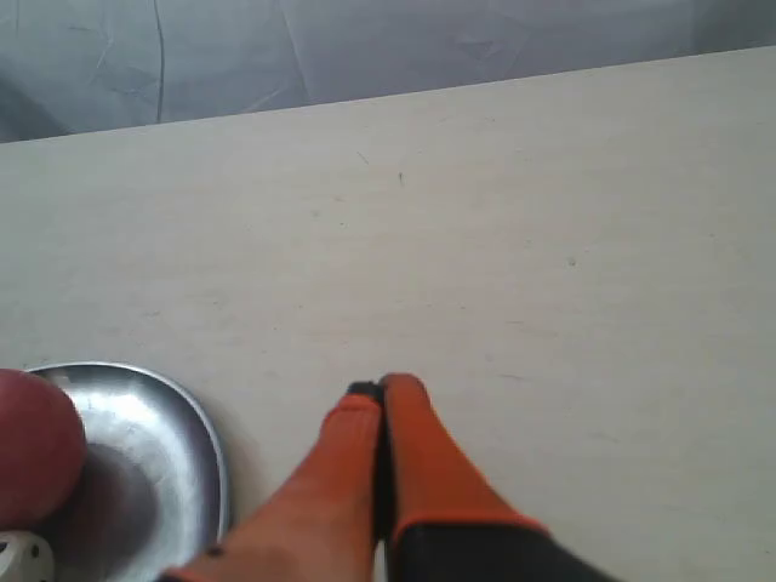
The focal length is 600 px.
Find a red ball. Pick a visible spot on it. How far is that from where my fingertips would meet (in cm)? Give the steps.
Where the fingertips would meet: at (383, 426), depth ≈ 12.0 cm
Red ball: at (30, 443), depth ≈ 28.8 cm
Forward = object depth - fingertip depth = 28.8 - 12.0 = 16.8 cm
Right of the fingertips ≈ -16.9 cm
Down from the fingertips ≈ 5.2 cm
Total distance = √(forward² + right² + down²) = √(16.8² + (-16.9)² + 5.2²) = 24.4 cm
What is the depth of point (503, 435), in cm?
30.4
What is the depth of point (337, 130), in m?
0.619
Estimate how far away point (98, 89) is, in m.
0.855
